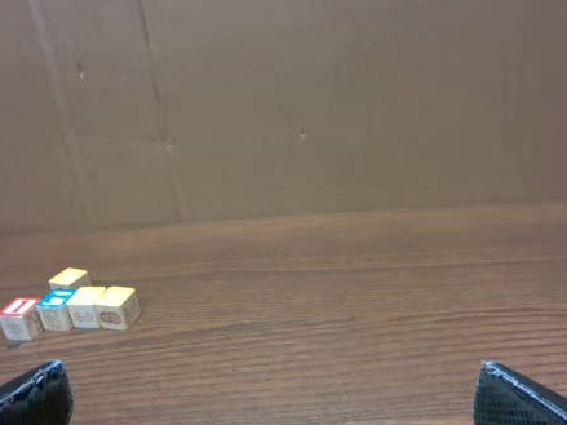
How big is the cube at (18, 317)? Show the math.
Actual span ≈ 4.2 cm
Edges: (15, 299), (24, 340)
Apparent span = √((24 - 15)² + (340 - 299)²) = 42 px
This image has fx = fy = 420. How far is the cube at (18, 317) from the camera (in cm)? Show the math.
Depth = focal length · actual span / apparent span = 420 · 4.2 / 42 = 42.0 cm
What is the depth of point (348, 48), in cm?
53.6
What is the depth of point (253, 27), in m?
0.529
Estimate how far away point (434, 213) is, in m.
0.597
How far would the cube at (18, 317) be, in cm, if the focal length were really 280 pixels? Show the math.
Depth = focal length · actual span / apparent span = 280 · 4.2 / 42 = 28.0 cm
